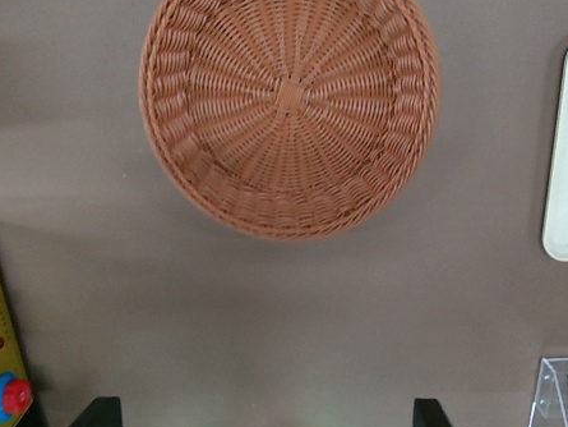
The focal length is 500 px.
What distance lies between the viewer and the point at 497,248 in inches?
23.53

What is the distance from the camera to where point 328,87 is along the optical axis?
52.8 cm

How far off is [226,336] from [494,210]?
14.69 inches

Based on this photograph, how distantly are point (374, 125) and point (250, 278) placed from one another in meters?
0.24

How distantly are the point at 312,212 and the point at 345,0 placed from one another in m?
0.22

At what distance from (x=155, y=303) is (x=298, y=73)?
334 millimetres

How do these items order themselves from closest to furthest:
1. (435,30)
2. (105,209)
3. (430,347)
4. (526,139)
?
1. (435,30)
2. (526,139)
3. (105,209)
4. (430,347)

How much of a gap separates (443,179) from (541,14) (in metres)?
0.20

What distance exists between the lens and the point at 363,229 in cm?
59.4

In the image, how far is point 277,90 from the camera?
0.53 meters

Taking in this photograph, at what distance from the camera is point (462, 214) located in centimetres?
58.4

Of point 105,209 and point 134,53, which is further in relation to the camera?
point 105,209

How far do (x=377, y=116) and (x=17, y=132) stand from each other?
0.40 metres

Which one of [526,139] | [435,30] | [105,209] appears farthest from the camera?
[105,209]

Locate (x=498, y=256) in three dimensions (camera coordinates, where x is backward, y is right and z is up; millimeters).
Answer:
(-601, 267, -53)

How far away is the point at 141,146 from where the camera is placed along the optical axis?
0.57m

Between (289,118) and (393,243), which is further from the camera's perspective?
(393,243)

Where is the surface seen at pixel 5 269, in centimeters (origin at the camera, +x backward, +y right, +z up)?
(-62.1, -34.2, -6.9)

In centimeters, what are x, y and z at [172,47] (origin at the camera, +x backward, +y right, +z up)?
(-49.7, -10.7, 16.0)

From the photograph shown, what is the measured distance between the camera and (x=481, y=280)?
61.2 centimetres

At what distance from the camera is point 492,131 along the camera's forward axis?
1.811 ft

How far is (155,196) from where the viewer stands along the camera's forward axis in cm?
58.7
